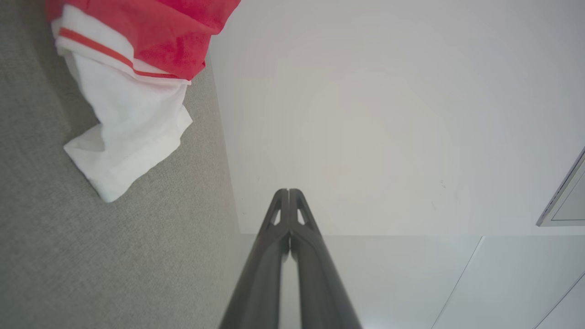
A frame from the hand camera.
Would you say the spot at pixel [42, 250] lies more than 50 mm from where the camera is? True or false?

True.

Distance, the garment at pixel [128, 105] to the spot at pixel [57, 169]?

roughly 52 mm

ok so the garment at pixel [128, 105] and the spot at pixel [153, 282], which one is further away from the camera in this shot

The spot at pixel [153, 282] is further away.

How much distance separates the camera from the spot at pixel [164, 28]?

The depth is 152 mm.

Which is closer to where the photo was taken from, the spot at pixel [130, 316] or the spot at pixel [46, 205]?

the spot at pixel [46, 205]

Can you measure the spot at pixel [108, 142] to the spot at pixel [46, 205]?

They're about 46 mm apart.

